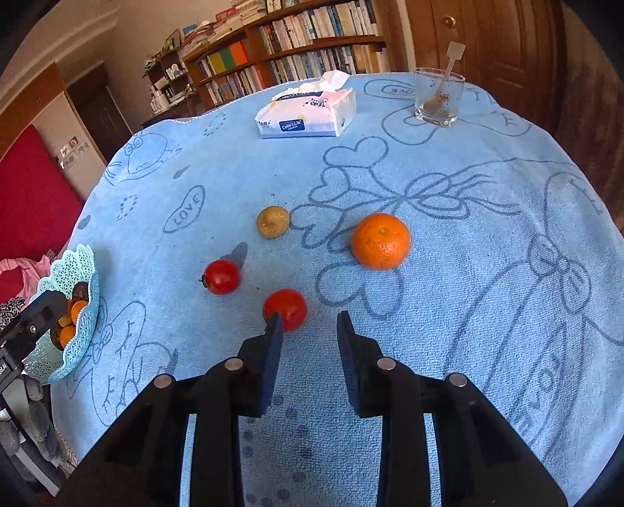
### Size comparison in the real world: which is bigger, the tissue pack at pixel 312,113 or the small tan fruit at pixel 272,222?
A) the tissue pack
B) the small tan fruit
A) the tissue pack

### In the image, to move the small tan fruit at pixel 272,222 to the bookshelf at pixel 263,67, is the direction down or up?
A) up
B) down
A) up

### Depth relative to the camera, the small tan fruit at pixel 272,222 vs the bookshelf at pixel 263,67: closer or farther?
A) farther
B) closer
B) closer

